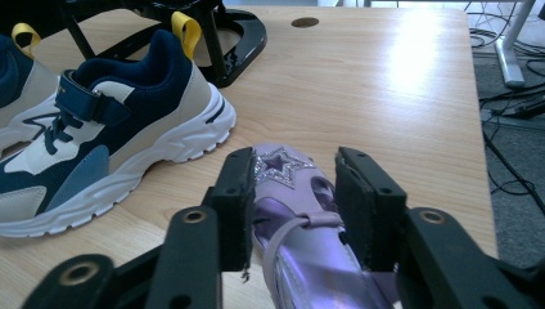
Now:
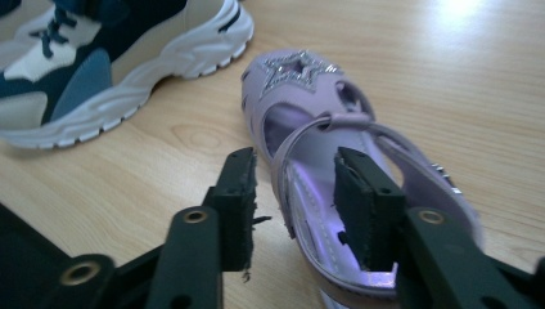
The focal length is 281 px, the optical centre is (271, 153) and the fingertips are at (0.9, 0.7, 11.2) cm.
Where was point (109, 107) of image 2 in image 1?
[104, 194]
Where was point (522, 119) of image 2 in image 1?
[461, 197]
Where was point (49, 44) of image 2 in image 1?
[53, 142]
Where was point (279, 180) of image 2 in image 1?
[271, 274]
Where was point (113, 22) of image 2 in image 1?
[115, 123]
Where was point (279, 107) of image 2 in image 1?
[266, 202]
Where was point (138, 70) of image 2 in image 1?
[133, 158]
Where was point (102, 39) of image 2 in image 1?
[104, 136]
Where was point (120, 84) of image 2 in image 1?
[115, 172]
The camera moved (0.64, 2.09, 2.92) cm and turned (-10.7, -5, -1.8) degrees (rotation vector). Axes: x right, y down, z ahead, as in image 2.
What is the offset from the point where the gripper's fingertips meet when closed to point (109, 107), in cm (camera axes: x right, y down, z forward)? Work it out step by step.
Same point in image 1: (104, 194)
Lens distortion: small
With the camera's turn undone = (104, 194) rotated by (10.7, 5, 1.8) degrees = (136, 136)
Shift in y = 136 - 107 = 29 px
Pixels from centre = 136 - 153 = -17 px
Depth = (focal length * move down - pixels from centre * move ahead) / shift = (281 * 2.09 - (-17) * 2.92) / 29 = (587.29 - (-49.64)) / 29 = 636.93 / 29 = 22.0 cm
Right of the camera ≈ -12.8 cm
Down from the camera ≈ -3.7 cm
Offset = (right, down, depth) - fingertips = (-12.8, -3.7, 22.0) - (0.9, 0.7, 11.2) = (-13.7, -4.4, 10.8) cm
Would the fingertips close on that exact spot? no
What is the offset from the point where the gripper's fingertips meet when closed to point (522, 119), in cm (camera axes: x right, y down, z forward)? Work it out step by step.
Same point in image 1: (461, 197)
Lens distortion: small
With the camera's turn undone = (461, 197) rotated by (10.7, 5, 1.8) degrees = (495, 152)
Shift in y = 152 - 119 = 33 px
Pixels from centre = 152 - 153 = -1 px
Depth = (focal length * move down - pixels from centre * move ahead) / shift = (281 * 2.09 - (-1) * 2.92) / 33 = (587.29 - (-2.92)) / 33 = 590.21 / 33 = 17.9 cm
Right of the camera ≈ 16.2 cm
Down from the camera ≈ -2.2 cm
Offset = (right, down, depth) - fingertips = (16.2, -2.2, 17.9) - (0.9, 0.7, 11.2) = (15.3, -2.9, 6.7) cm
Would the fingertips close on that exact spot? no
